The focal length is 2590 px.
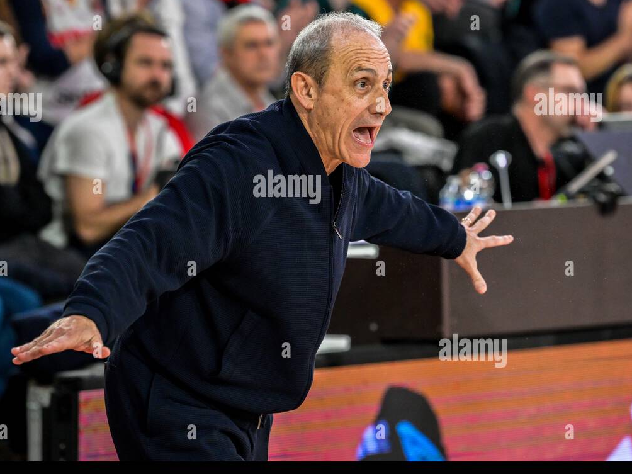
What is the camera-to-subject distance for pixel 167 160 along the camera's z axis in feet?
35.0

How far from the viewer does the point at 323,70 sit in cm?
550

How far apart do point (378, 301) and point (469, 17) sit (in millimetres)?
6001

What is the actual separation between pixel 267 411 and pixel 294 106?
657 mm

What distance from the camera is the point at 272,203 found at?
208 inches

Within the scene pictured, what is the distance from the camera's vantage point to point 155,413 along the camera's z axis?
5324mm

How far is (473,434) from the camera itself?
27.3ft

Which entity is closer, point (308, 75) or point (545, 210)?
point (308, 75)

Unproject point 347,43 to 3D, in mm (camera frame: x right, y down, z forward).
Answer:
(66, -410, 5486)

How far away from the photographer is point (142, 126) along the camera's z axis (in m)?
10.6

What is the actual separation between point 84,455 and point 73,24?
14.1 feet

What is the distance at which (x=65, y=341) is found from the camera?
443 cm

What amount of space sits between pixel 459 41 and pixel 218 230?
8.71 metres

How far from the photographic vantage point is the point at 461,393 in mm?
8307

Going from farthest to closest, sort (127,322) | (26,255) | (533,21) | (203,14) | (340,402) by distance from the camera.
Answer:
(533,21) → (203,14) → (26,255) → (340,402) → (127,322)

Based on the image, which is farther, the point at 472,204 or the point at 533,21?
the point at 533,21

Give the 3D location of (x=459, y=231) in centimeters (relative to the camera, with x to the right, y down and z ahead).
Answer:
(34, -1, 622)

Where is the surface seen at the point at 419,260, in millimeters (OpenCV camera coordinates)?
(319, 72, 7985)

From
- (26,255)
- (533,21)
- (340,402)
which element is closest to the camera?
(340,402)

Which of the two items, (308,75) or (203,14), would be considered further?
(203,14)

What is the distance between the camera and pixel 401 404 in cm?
817

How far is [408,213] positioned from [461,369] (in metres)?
2.35

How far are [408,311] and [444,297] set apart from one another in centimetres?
15
